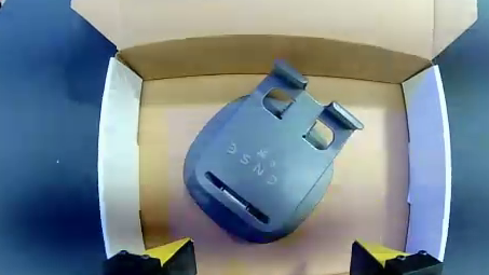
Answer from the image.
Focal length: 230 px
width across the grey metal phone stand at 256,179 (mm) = 77
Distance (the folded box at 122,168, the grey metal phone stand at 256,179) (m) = 0.084
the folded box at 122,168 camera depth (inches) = 4.6
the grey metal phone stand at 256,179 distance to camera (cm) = 11.2
